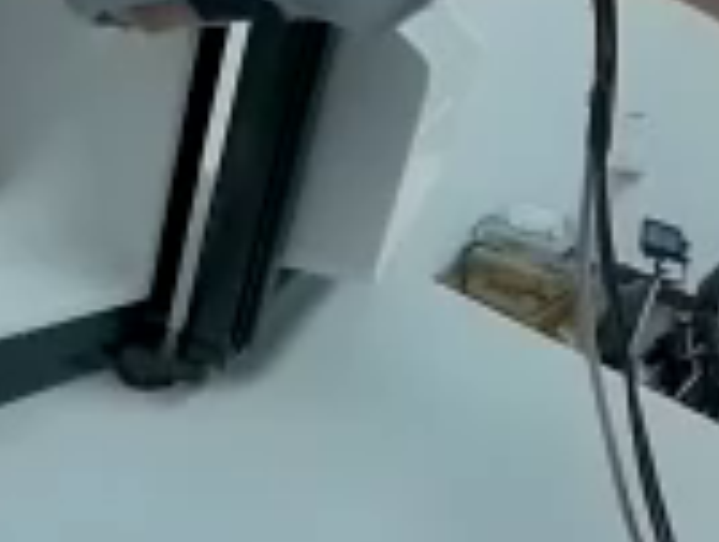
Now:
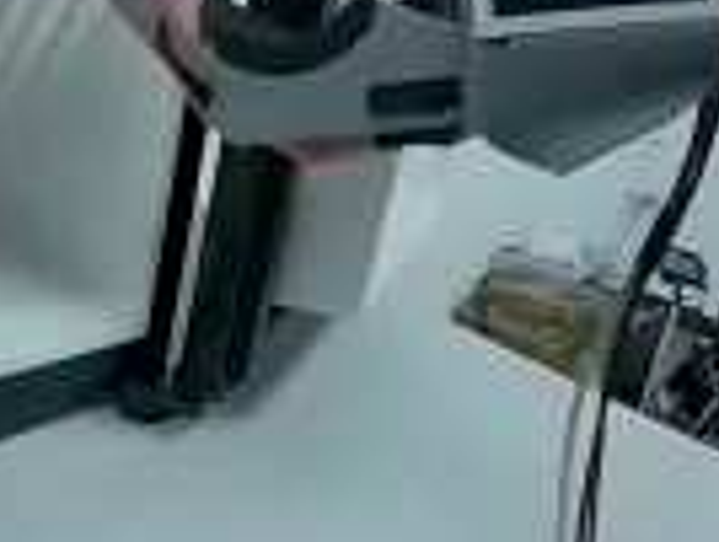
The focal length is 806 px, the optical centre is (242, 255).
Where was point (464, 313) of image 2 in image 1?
[449, 280]
